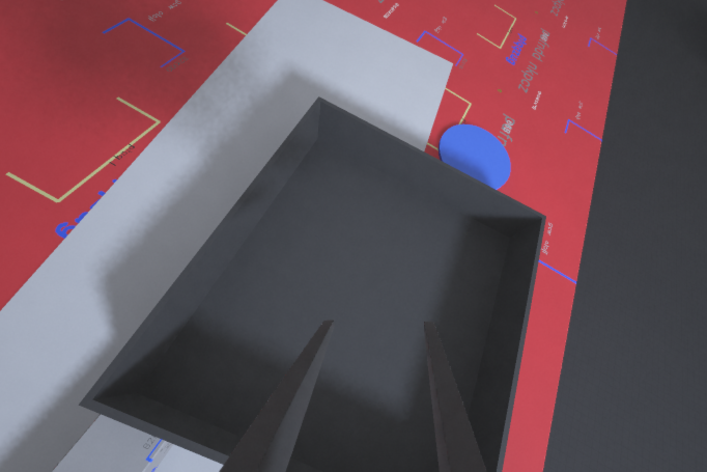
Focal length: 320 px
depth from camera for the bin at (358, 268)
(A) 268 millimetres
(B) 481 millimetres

(A)

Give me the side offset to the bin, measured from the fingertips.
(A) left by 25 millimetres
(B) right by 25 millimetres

(A)

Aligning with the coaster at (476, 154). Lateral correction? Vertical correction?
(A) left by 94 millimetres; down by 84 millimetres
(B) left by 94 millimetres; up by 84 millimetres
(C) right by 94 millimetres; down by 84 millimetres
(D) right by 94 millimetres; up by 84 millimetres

(D)

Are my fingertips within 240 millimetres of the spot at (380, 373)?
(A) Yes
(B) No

(A)

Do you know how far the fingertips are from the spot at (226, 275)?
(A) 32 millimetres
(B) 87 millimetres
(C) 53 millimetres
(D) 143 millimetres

(D)

